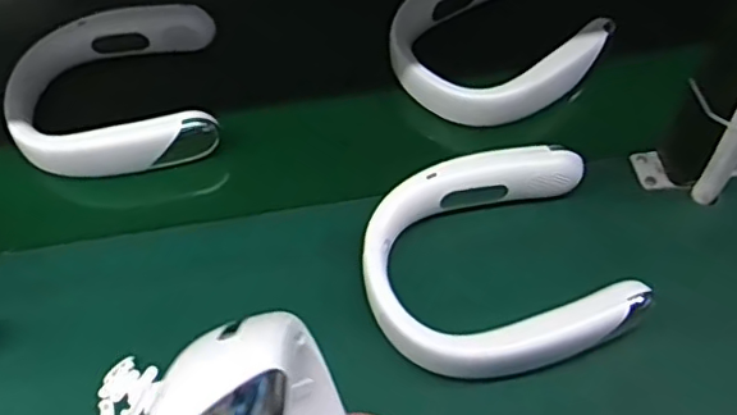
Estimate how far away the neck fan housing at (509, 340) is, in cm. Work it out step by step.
Edge pixels: (361, 270), (584, 171)
True span: about 20.1 cm
Apparent span = sqrt((584 - 361)^2 + (270 - 171)^2) = 244 px
Focal length: about 730 px
Distance = focal length * true span / apparent span = 730 * 20.1 / 244 = 60.1 cm
